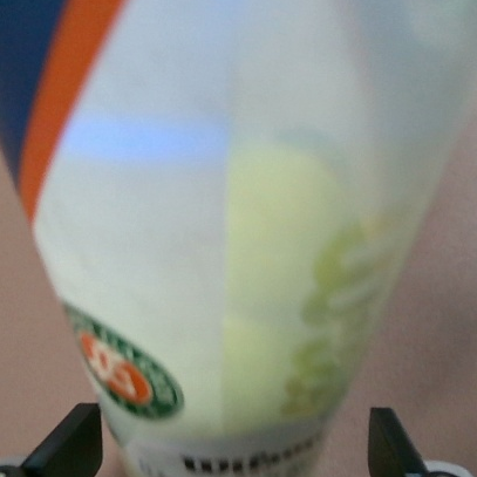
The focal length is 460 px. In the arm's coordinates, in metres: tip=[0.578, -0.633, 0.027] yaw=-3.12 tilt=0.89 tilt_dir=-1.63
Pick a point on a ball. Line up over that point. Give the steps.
Ball: pixel (279, 284)
Going straight down, the gripper lands at: (234, 468)
Gap right in the image ≈ 0.005 m
Gap up in the image ≈ -0.022 m (measured in the arm's xy plane; from this camera angle, the point appears above the landing spot)
Image right, in the arm's axes = (cos(yaw), sin(yaw)) = (cos(-3.12), sin(-3.12)) = (-1.000, -0.022)
Image up, in the arm's axes = (-sin(yaw), cos(yaw)) = (0.022, -1.000)
Move = gap right × image right + gap up × image up = 0.005 × (-1.000, -0.022) + (-0.022) × (0.022, -1.000) = (-0.005, 0.022) m
Target = tip + move = (0.578, -0.633) + (-0.005, 0.022) = (0.573, -0.611) m
Distance to move = √((-0.005)² + 0.022²) = 0.023 m
Already lined up (within 0.02 m)? 0.023 ≥ 0.02, so no
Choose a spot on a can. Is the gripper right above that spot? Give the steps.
Can: pixel (179, 213)
Going straight down, the gripper lands at: (234, 468)
Gap right in the image ≈ -0.011 m
Gap up in the image ≈ -0.022 m (measured in the arm's xy plane; from this camera angle, the point appears above the landing spot)
Image right, in the arm's axes = (cos(yaw), sin(yaw)) = (cos(-3.12), sin(-3.12)) = (-1.000, -0.022)
Image up, in the arm's axes = (-sin(yaw), cos(yaw)) = (0.022, -1.000)
Move = gap right × image right + gap up × image up = -0.011 × (-1.000, -0.022) + (-0.022) × (0.022, -1.000) = (0.011, 0.022) m
Target = tip + move = (0.578, -0.633) + (0.011, 0.022) = (0.589, -0.611) m
Distance to move = √(0.011² + 0.022²) = 0.025 m
Lined up (within 0.02 m)? 0.025 ≥ 0.02, so no
